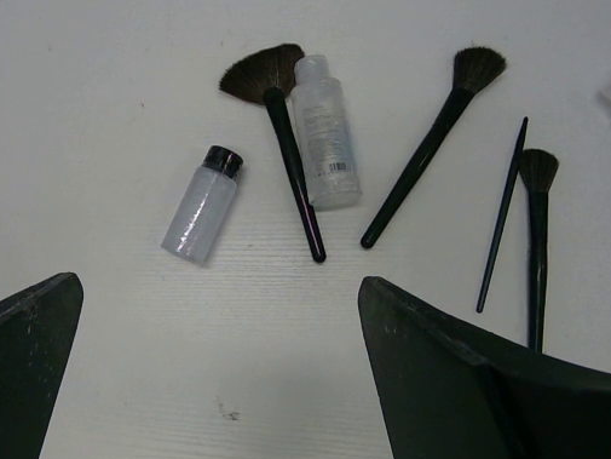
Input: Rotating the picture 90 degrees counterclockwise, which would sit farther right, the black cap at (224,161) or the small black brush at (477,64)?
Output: The black cap
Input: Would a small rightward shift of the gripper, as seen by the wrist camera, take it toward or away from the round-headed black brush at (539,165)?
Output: Toward
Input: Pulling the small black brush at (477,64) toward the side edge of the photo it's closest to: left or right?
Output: Right
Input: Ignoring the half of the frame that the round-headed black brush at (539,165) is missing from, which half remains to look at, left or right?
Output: Right
